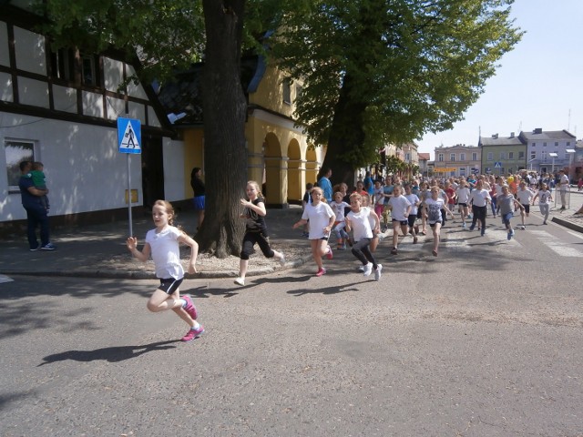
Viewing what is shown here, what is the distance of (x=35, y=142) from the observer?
12.3 metres

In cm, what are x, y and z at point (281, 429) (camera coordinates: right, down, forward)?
(-7, 145, 303)

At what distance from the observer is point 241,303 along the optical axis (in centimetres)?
622

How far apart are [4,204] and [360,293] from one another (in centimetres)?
960

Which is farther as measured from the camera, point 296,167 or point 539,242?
point 296,167

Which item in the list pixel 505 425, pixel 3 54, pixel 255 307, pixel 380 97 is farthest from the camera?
pixel 380 97

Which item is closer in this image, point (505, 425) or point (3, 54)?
point (505, 425)

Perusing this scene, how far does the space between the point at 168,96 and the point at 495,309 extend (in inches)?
714

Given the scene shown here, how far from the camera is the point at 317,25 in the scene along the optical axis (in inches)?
622

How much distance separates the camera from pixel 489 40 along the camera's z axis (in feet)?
52.4

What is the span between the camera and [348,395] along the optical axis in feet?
11.4

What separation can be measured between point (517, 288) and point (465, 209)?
10122mm

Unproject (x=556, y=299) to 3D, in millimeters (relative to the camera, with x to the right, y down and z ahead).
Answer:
(3760, 1158, 6242)

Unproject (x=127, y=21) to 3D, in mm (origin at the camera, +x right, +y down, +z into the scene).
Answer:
(-3746, -4493, 10008)

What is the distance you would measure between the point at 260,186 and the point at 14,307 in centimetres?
1569

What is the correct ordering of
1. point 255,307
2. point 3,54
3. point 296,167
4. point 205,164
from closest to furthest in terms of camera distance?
point 255,307
point 205,164
point 3,54
point 296,167

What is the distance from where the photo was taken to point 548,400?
3.39 meters

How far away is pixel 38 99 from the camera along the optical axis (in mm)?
12250

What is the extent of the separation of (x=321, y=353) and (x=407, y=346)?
919mm

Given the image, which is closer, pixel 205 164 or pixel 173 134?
pixel 205 164

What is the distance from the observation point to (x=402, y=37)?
15172 millimetres

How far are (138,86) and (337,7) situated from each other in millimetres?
7623

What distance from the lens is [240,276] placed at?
285 inches
